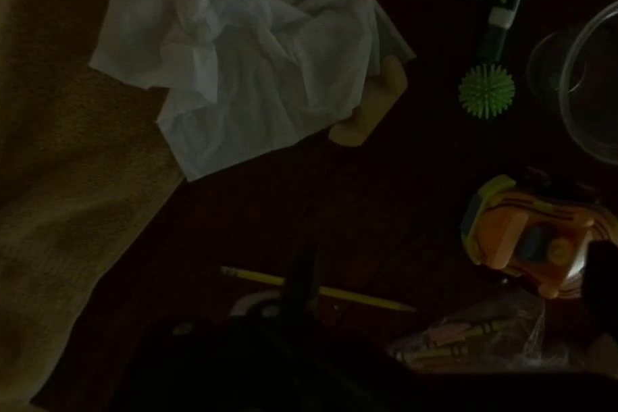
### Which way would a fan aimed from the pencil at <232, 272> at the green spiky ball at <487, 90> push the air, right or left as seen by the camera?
right

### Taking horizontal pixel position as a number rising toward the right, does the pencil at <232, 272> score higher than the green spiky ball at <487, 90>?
no

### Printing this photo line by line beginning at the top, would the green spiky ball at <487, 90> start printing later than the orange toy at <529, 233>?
no

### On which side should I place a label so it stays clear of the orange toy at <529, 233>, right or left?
left

